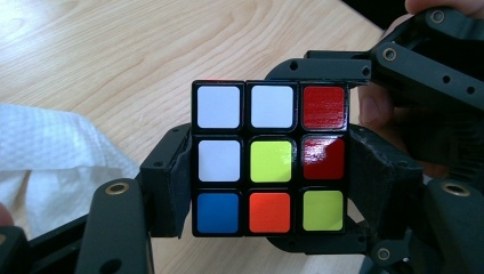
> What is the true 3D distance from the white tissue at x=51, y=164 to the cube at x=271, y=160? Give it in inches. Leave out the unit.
5.0
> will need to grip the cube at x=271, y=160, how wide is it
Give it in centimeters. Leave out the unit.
1.5
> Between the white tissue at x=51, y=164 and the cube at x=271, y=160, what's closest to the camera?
cube
